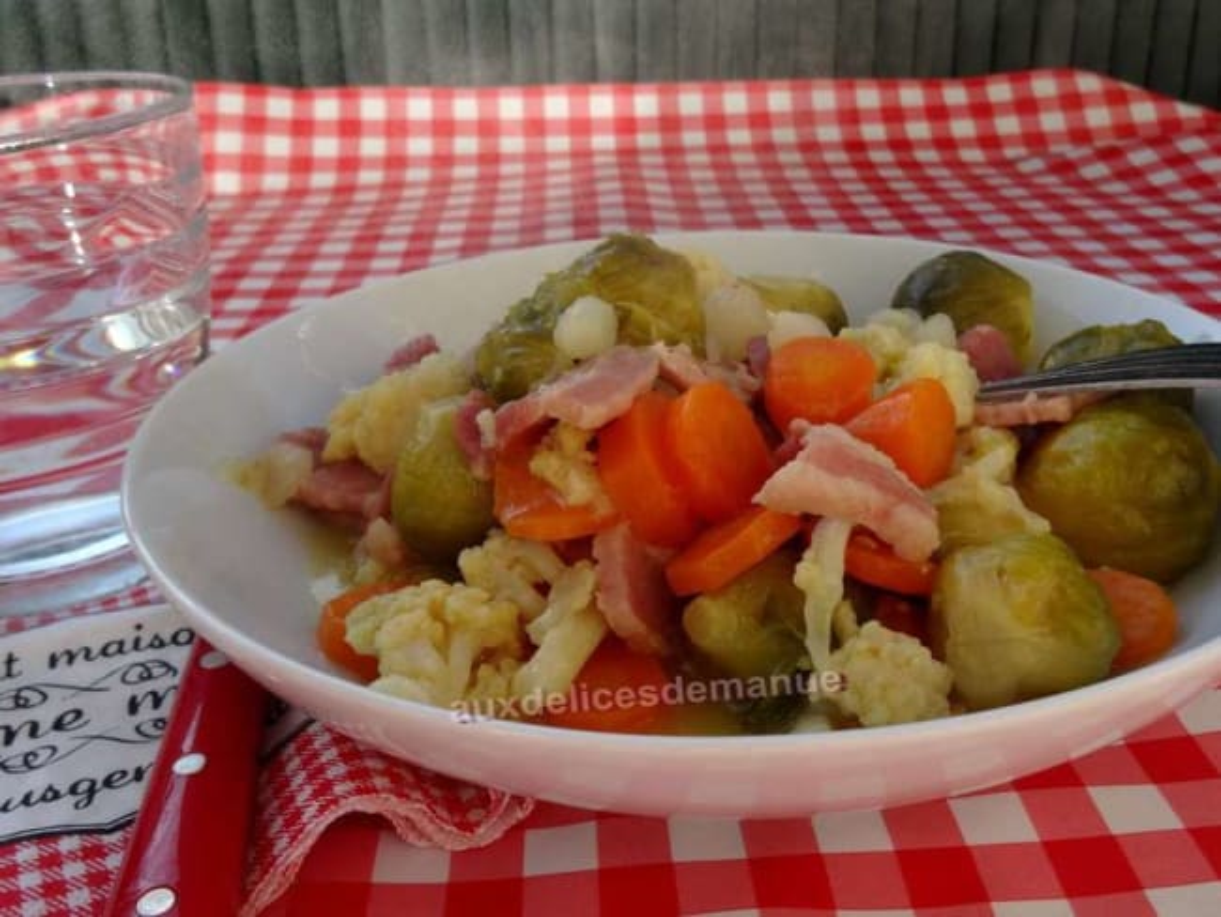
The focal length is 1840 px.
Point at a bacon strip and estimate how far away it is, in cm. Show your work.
Position in the image: (853, 491)
Endpoints: (789, 461), (936, 528)
Span in pixels = √((936 − 789)² + (528 − 461)²) = 162 px
Real span ≈ 2.7 cm
Distance = focal length × real span / span in pixels = 1840 × 2.7 / 162 = 30.7 cm
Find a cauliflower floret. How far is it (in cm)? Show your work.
Position in the image: (440, 641)
Endpoints: (348, 630), (523, 652)
Span in pixels = √((523 − 348)² + (652 − 630)²) = 176 px
Real span ≈ 3.0 cm
Distance = focal length × real span / span in pixels = 1840 × 3.0 / 176 = 31.4 cm
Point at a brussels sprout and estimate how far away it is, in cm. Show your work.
Position in the image: (611, 280)
Endpoints: (476, 363), (694, 269)
Span in pixels = √((694 − 476)² + (363 − 269)²) = 237 px
Real span ≈ 4.7 cm
Distance = focal length × real span / span in pixels = 1840 × 4.7 / 237 = 36.5 cm
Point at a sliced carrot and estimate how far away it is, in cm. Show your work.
Position in the image: (645, 474)
Endpoints: (632, 403), (665, 545)
Span in pixels = √((665 − 632)² + (545 − 403)²) = 146 px
Real span ≈ 2.6 cm
Distance = focal length × real span / span in pixels = 1840 × 2.6 / 146 = 32.8 cm
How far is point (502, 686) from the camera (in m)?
0.313
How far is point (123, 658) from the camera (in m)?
0.346
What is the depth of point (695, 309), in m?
0.374
